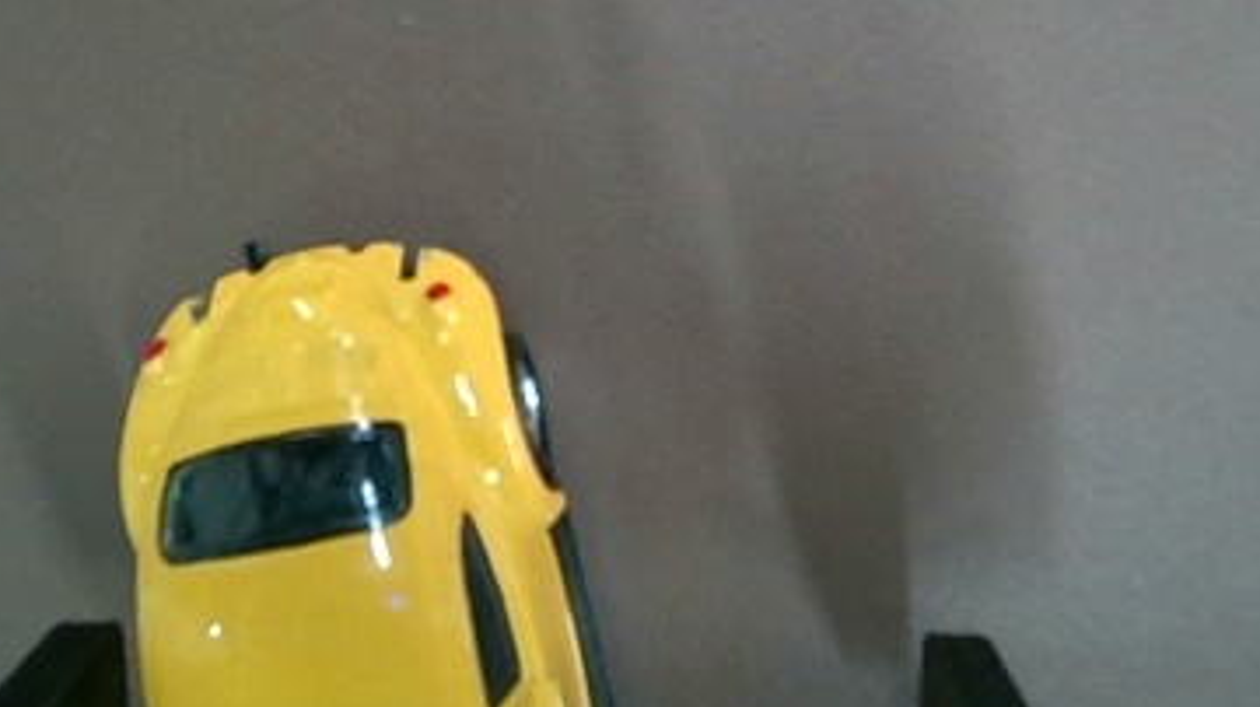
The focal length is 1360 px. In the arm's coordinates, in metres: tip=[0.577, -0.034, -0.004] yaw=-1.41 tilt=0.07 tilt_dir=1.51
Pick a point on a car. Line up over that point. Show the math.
Car: pixel (365, 638)
Where the gripper would land: (535, 663)
Offset right in the picture ≈ -0.011 m
Offset up in the picture ≈ 0.021 m
Picture right, in the arm's axes = (cos(yaw), sin(yaw)) = (cos(-1.41), sin(-1.41)) = (0.160, -0.987)
Picture up, in the arm's axes = (-sin(yaw), cos(yaw)) = (0.987, 0.160)
Move = offset right × picture right + offset up × picture up = -0.011 × (0.160, -0.987) + 0.021 × (0.987, 0.160) = (0.019, 0.014) m
Target = tip + move = (0.577, -0.034) + (0.019, 0.014) = (0.596, -0.020) m
Distance to move = √(0.019² + 0.014²) = 0.024 m
Lined up before the move (within 0.02 m)? 0.024 ≥ 0.02, so no
